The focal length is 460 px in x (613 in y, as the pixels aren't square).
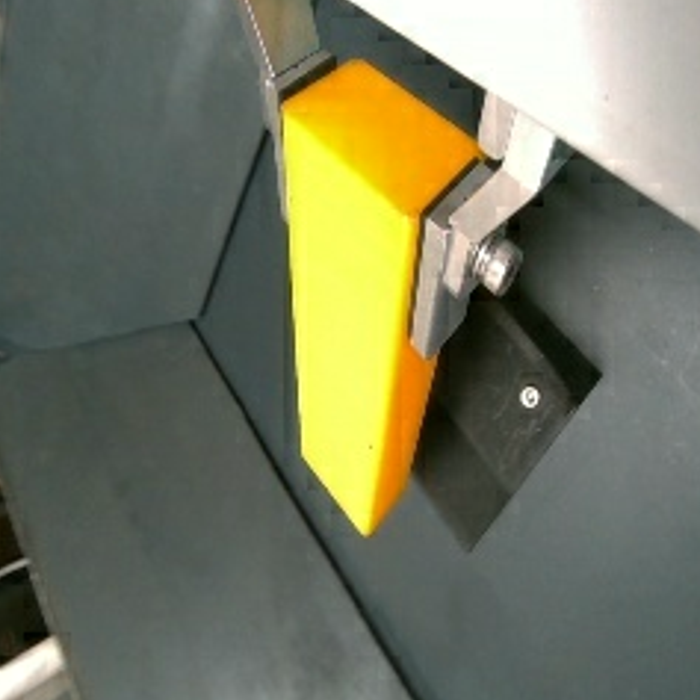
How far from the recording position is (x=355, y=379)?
0.163m

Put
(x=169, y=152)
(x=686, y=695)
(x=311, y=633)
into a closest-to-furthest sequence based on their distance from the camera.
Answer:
(x=686, y=695), (x=311, y=633), (x=169, y=152)

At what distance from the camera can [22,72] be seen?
1.221ft

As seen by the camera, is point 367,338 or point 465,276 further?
point 367,338

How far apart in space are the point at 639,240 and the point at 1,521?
110.44 inches

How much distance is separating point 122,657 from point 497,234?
0.404 metres

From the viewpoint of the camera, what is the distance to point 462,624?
12.91 inches

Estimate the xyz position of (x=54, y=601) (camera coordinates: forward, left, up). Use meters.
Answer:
(0.390, 0.254, -0.162)

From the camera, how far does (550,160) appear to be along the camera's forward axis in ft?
0.295

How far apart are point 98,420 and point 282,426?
18.7cm

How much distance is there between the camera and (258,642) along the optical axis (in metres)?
0.368

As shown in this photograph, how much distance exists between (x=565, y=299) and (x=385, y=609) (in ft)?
0.738

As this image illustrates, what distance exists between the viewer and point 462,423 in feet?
1.012

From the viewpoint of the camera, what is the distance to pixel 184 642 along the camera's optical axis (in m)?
0.372

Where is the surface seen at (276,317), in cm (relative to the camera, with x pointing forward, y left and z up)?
(41.2, 6.6, 2.2)

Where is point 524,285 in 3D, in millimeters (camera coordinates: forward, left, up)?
(284, -107, 30)

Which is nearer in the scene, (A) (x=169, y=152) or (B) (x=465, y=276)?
(B) (x=465, y=276)

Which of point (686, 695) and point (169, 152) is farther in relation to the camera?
point (169, 152)

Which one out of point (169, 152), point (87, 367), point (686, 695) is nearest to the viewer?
point (686, 695)

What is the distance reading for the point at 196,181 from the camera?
1.337ft

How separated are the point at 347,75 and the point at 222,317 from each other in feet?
1.131

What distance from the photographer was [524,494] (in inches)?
11.59

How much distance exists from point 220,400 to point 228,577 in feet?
0.412
